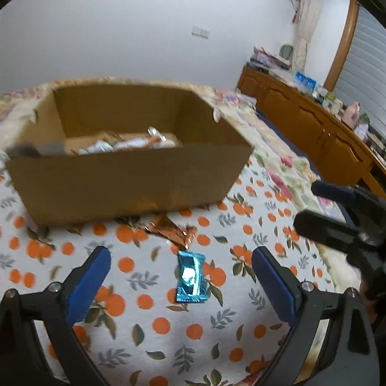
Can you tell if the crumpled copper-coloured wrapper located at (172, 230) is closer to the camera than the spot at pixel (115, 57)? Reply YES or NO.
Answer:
YES
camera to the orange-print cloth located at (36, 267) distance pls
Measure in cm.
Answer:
About 15.1 centimetres
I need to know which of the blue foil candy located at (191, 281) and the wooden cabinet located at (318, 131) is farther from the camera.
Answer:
The wooden cabinet
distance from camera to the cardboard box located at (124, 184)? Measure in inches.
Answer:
About 7.7 inches
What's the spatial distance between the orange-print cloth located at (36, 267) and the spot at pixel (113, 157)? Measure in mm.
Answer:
About 177 millimetres
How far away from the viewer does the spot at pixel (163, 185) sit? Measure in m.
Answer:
About 0.225 metres
